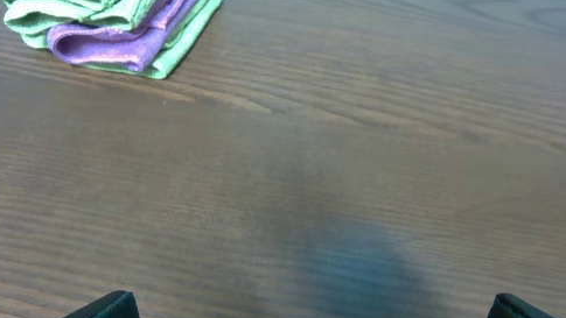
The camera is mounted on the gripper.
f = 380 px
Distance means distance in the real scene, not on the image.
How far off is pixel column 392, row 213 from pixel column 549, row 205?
~12cm
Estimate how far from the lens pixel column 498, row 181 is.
~28cm
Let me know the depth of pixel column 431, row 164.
~28cm
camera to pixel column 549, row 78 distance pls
~37cm
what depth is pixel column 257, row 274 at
~22cm
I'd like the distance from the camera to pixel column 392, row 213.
~25cm
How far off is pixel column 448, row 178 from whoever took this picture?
~28cm
